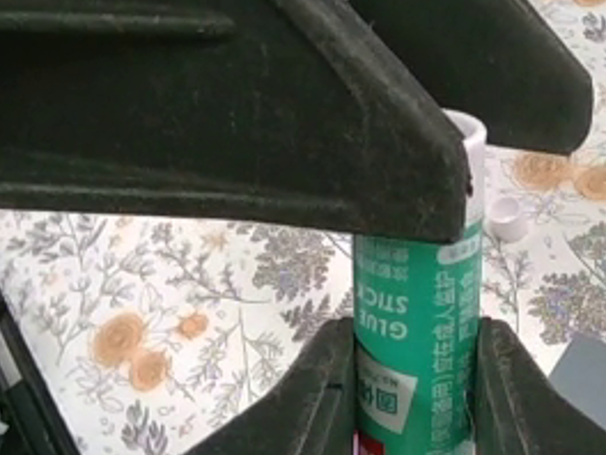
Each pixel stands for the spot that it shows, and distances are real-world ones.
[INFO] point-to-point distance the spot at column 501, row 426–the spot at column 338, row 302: 464 mm.
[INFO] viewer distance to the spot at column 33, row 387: 628 mm.
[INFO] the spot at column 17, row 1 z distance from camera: 125 mm.
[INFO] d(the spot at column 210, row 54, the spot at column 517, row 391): 56 mm.
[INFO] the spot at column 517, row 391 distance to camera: 109 mm.
